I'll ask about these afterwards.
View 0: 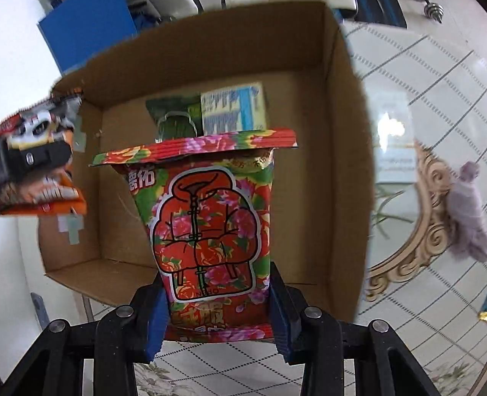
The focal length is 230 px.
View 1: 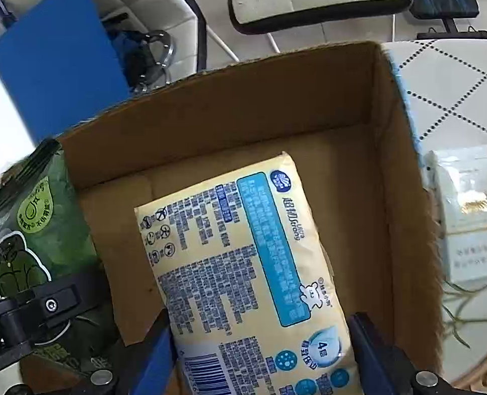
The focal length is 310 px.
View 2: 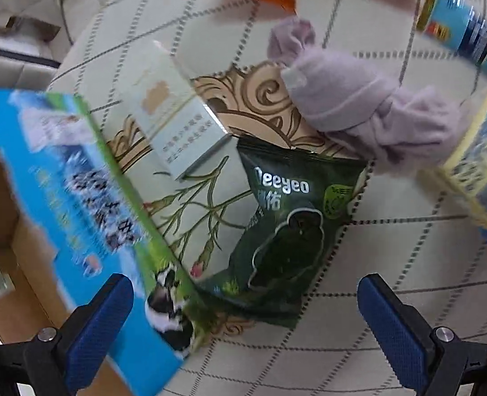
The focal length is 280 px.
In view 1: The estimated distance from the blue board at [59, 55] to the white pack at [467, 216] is 78.9 cm.
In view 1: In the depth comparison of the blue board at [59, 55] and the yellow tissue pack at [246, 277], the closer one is the yellow tissue pack.
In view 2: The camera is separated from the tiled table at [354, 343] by 19.3 cm.
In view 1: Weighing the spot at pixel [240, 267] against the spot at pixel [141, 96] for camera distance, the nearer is the spot at pixel [240, 267].
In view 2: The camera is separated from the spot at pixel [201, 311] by 21.8 cm.
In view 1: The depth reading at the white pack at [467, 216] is 19.3 cm.
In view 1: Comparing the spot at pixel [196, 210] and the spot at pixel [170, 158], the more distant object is the spot at pixel [170, 158].
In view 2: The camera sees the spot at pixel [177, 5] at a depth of 18.8 cm.
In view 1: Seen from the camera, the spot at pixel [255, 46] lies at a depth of 109.2 cm.
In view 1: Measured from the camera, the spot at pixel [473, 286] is 19.0 cm away.
